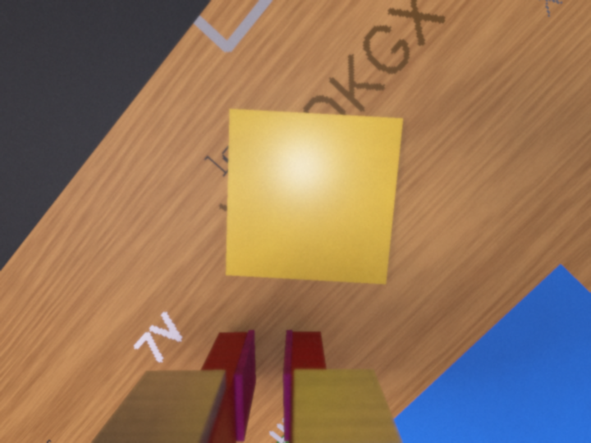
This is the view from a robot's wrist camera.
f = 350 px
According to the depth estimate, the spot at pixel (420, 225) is 11.5 centimetres from the camera.
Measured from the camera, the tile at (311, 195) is 11.0 centimetres away.
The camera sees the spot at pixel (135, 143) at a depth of 11.2 centimetres.
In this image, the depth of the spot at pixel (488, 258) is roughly 11.7 centimetres.
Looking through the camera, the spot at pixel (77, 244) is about 11.8 centimetres away.
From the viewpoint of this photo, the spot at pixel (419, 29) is 10.5 centimetres away.
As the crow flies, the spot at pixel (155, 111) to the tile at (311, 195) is 5.6 centimetres.
